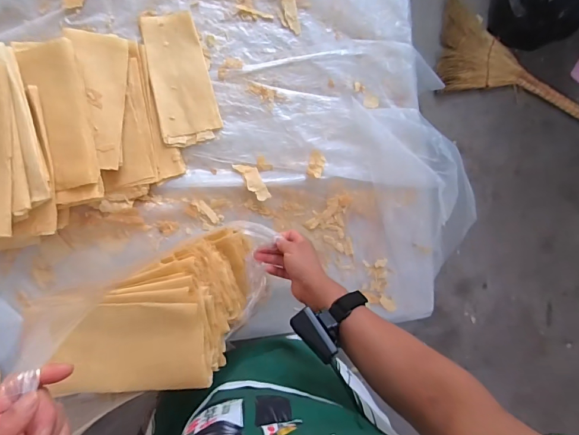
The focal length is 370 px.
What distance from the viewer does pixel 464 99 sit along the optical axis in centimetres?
138.6

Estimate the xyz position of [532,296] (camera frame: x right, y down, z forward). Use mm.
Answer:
(954, 308, 1462)

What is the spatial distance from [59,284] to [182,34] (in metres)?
0.56

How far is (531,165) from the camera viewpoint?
1413 millimetres

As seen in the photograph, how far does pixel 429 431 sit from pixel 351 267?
1.477 feet

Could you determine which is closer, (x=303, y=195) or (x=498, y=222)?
(x=303, y=195)

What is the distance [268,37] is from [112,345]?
0.67 m

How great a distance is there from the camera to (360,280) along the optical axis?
828 millimetres

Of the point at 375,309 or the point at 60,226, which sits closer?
the point at 60,226

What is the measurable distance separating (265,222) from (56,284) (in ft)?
1.39

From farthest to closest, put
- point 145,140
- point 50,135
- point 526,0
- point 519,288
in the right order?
point 519,288 > point 526,0 > point 145,140 > point 50,135

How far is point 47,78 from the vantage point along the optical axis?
0.66 meters

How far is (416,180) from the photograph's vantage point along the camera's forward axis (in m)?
0.81

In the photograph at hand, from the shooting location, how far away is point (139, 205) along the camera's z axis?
74.5 centimetres

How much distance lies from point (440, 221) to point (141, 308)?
2.127ft

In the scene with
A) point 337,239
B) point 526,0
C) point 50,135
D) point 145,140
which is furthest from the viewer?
point 526,0

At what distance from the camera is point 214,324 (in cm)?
46.1

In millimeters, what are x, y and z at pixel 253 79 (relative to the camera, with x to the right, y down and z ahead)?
(-76, -296, 782)

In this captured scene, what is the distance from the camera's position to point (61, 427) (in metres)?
0.34

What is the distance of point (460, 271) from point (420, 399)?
3.664 ft

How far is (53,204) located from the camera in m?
0.66

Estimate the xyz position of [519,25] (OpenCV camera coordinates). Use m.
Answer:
(0.842, -0.704, 1.317)
